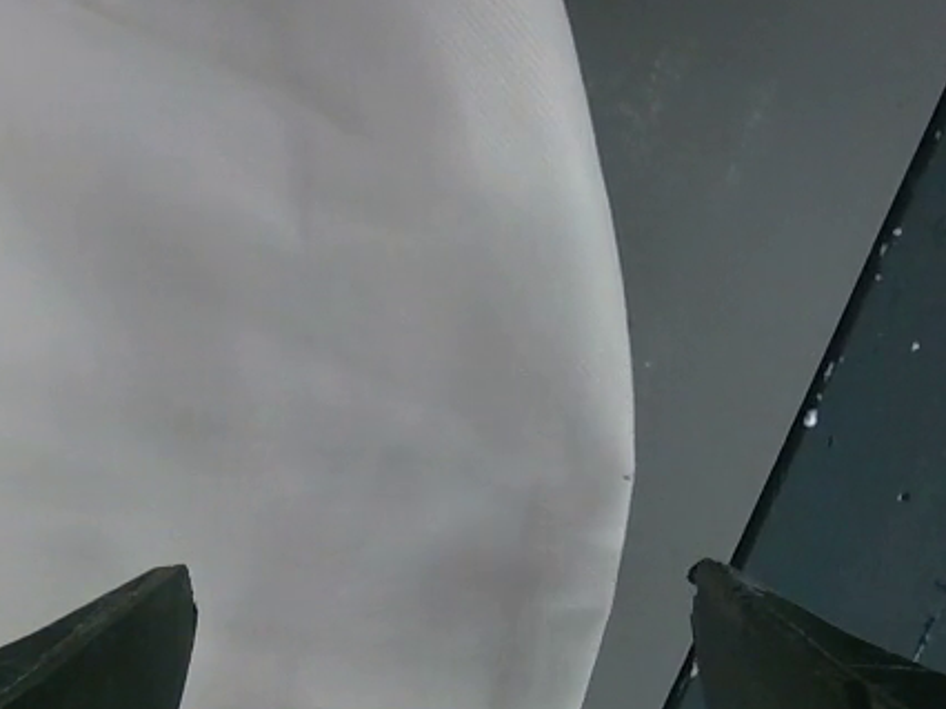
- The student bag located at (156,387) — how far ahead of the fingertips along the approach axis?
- approx. 54 millimetres
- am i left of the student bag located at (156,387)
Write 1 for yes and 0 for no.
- 0
